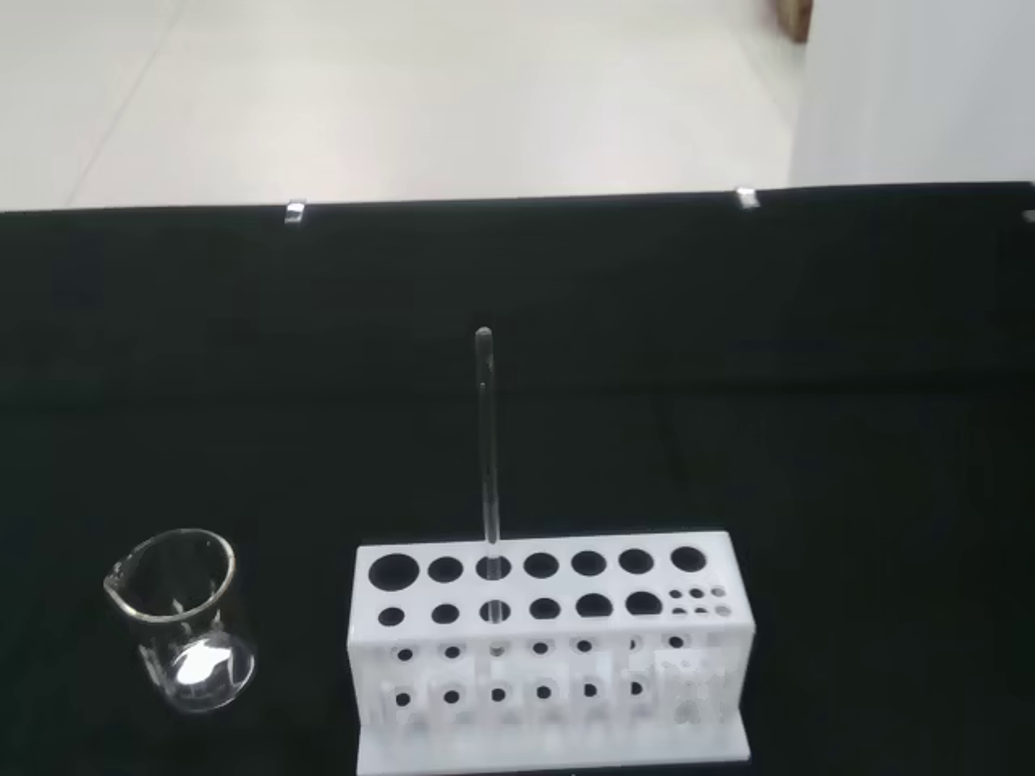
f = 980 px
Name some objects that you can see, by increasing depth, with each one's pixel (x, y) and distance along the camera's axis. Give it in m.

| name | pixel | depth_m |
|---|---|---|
| glass beaker | [175, 590] | 0.610 |
| metal clip | [296, 207] | 1.088 |

